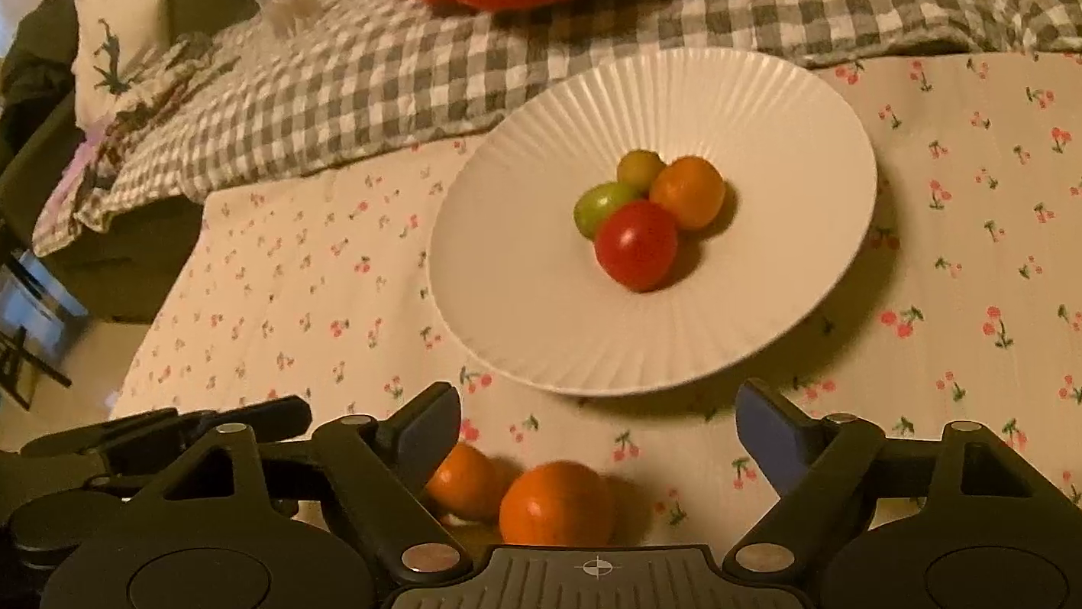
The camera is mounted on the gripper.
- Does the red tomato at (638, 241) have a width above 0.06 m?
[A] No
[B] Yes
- [A]
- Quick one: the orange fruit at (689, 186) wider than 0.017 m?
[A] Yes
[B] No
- [A]
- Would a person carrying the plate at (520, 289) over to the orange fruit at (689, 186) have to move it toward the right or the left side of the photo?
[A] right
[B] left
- [A]
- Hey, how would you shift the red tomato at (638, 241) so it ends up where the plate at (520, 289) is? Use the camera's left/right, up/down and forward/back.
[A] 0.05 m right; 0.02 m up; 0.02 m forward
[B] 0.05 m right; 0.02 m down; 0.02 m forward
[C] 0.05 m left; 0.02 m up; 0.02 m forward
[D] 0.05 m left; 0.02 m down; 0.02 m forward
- [D]
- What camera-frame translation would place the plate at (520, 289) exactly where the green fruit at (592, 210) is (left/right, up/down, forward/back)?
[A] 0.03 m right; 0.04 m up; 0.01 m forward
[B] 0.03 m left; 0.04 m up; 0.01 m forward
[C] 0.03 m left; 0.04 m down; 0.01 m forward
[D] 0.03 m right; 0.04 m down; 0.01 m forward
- [A]
